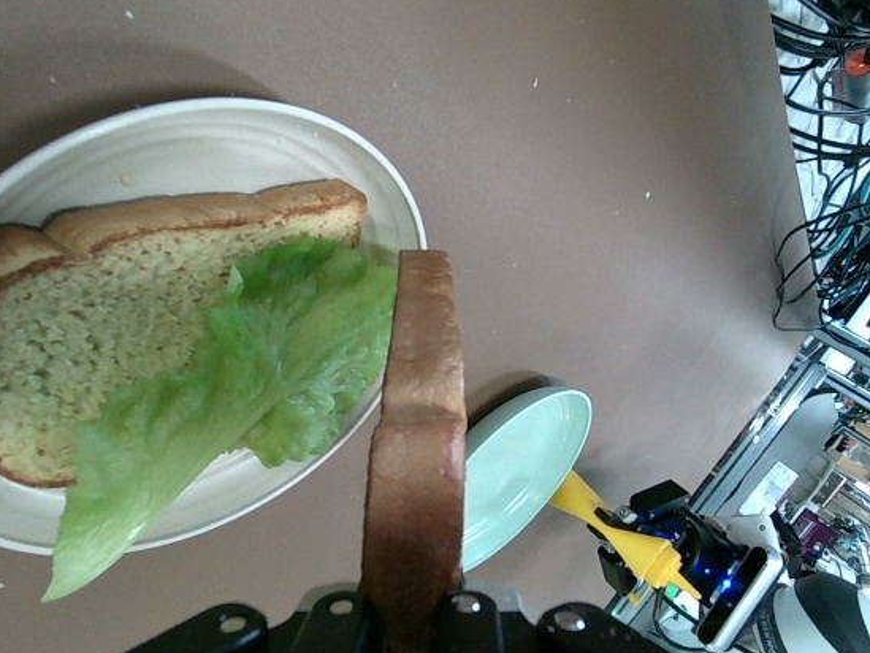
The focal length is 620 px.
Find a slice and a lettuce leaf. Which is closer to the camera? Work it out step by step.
Slice: at (76, 309), depth ≈ 18.7 cm
Lettuce leaf: at (290, 349), depth ≈ 23.6 cm
Depths: 18.7 < 23.6
Closer: slice
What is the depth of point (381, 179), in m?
0.246
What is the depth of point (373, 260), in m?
0.271
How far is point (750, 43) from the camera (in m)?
0.432
